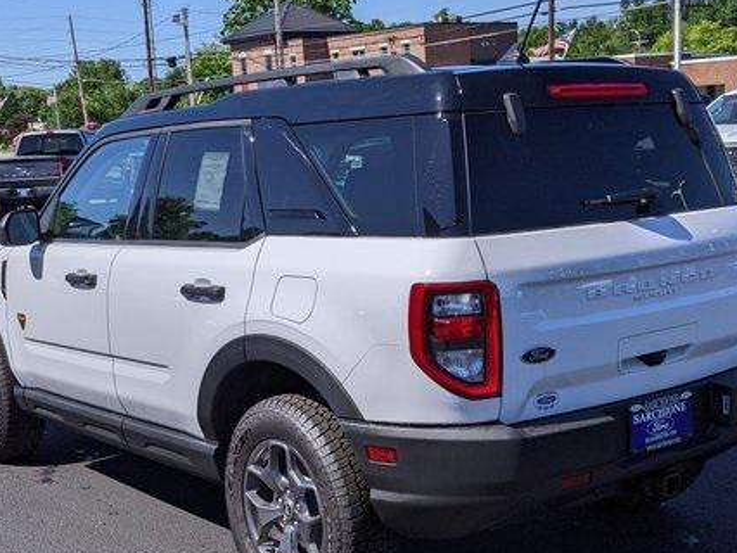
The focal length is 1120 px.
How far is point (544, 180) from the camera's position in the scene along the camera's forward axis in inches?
152

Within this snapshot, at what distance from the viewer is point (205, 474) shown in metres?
4.54

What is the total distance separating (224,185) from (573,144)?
1.40 metres

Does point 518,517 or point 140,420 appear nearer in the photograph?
point 518,517

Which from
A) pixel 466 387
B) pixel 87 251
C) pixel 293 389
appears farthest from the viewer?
pixel 87 251

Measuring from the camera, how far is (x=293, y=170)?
13.7 feet

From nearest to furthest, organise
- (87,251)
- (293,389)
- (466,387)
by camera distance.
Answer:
(466,387)
(293,389)
(87,251)

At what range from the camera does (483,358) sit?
3528 millimetres

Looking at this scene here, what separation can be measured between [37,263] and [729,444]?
3379mm

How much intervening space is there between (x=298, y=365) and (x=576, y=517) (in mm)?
1968

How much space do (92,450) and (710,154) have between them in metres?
3.94

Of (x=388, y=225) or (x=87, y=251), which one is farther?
(x=87, y=251)

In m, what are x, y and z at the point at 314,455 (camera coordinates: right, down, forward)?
(-0.19, 0.62, 3.85)

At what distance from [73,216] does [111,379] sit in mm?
954

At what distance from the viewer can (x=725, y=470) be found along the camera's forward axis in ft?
18.7

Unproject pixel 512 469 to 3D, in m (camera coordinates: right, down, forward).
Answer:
(0.46, 0.61, 3.52)

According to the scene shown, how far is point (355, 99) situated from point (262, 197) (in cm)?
56

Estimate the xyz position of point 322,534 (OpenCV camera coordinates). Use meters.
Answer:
(-0.16, 0.92, 3.94)

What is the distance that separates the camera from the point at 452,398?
353cm

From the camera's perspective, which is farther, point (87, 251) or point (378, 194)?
point (87, 251)

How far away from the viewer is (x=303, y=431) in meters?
3.87

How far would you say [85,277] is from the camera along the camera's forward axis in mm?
5129

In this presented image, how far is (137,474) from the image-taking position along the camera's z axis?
6.09 m
